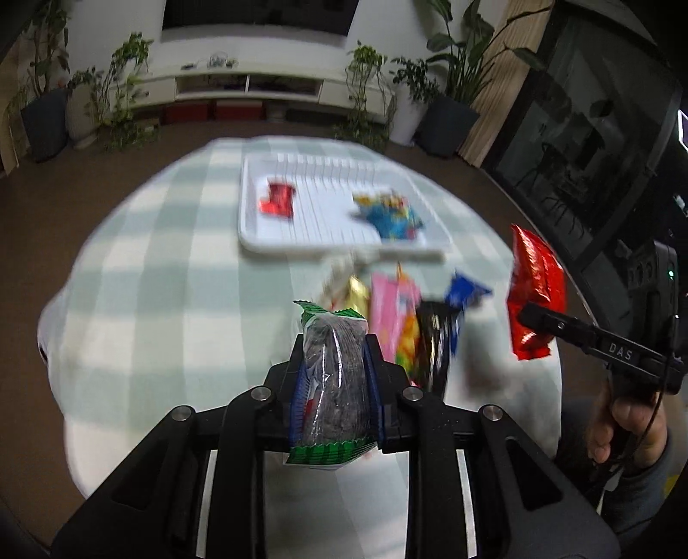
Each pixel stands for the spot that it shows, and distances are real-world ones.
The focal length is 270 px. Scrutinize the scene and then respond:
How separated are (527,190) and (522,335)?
285.2 cm

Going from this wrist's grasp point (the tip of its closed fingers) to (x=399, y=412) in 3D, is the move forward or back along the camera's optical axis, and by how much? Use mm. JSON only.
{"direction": "back", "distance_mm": 59}

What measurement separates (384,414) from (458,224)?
1.476ft

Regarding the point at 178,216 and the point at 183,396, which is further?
the point at 178,216

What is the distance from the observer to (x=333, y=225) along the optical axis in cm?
35.0

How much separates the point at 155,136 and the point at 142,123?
0.741ft

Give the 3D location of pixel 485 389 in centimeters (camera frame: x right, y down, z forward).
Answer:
(16.8, 12.8, 24.5)

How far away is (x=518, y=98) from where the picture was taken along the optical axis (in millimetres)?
1615

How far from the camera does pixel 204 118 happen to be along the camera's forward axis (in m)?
1.46

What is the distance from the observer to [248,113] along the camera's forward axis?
1.55 metres

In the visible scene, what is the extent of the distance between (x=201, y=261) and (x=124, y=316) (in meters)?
0.10

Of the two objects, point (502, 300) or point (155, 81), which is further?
point (155, 81)

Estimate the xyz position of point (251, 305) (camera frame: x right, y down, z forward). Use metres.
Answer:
(-0.081, 0.029, 0.244)

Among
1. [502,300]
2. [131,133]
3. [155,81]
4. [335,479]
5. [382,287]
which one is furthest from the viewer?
[131,133]

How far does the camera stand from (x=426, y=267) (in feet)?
1.12

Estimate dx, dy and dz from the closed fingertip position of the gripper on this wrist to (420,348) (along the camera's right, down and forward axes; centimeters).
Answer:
(7.5, 3.0, 9.1)

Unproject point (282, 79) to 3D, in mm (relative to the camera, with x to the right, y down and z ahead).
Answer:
(-382, -1401, 1491)

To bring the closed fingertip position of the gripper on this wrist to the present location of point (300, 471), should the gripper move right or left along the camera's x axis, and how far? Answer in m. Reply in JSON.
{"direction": "left", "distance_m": 0.027}

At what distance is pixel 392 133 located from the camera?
1844mm

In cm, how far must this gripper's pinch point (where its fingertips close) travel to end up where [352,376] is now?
3.7

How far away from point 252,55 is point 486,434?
2159mm

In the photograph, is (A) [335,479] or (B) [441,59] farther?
(B) [441,59]

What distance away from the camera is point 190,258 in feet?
0.83

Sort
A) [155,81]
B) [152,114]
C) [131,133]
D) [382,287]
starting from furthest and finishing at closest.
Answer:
[152,114] > [131,133] > [155,81] > [382,287]

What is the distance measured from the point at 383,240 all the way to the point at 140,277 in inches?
11.77

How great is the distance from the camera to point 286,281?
0.892ft

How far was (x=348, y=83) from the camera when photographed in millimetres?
1425
